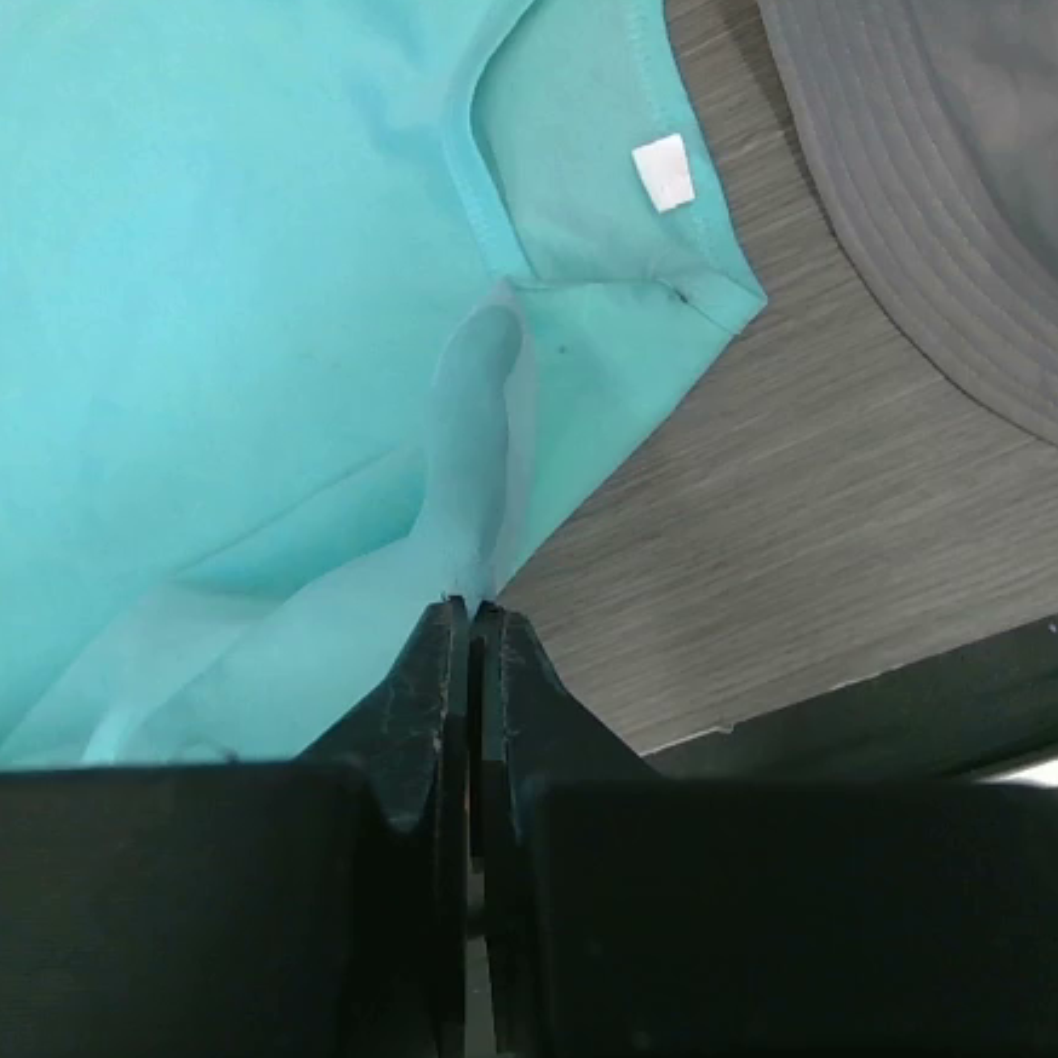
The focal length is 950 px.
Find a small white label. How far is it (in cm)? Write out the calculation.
Location: (659, 163)
Endpoints: (654, 141), (680, 204)
Apparent size = sqrt((680 - 654)^2 + (204 - 141)^2) = 68 px
Real size: about 2.4 cm
Depth = focal length * real size / apparent size = 950 * 2.4 / 68 = 33.5 cm
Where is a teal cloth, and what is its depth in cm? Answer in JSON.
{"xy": [117, 243], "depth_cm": 37.5}
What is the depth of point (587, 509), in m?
0.337
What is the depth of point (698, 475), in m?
0.328
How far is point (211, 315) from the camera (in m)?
0.366
